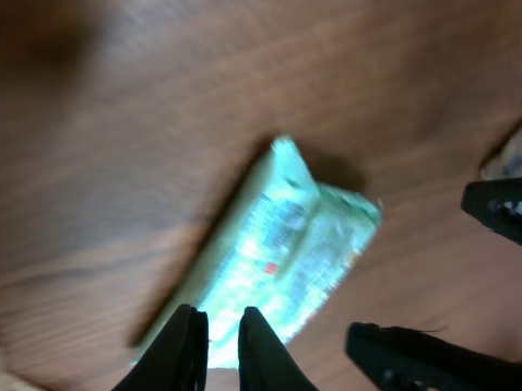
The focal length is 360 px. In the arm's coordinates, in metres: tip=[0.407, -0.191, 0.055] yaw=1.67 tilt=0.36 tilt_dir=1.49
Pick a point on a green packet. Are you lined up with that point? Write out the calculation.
Green packet: pixel (295, 233)
Going straight down, the gripper lands at: (162, 207)
Gap right in the picture ≈ 0.050 m
Gap up in the picture ≈ -0.009 m
Picture right, in the arm's axes = (cos(yaw), sin(yaw)) = (cos(1.67), sin(1.67)) = (-0.099, 0.995)
Picture up, in the arm's axes = (-sin(yaw), cos(yaw)) = (-0.995, -0.099)
Move = gap right · picture right + gap up · picture up = 0.050 · (-0.099, 0.995) + (-0.009) · (-0.995, -0.099) = (0.004, 0.051) m
Target = tip + move = (0.407, -0.191) + (0.004, 0.051) = (0.411, -0.140) m
Length of the move = √(0.004² + 0.051²) = 0.051 m
Lined up (within 0.02 m)? 0.051 ≥ 0.02, so no
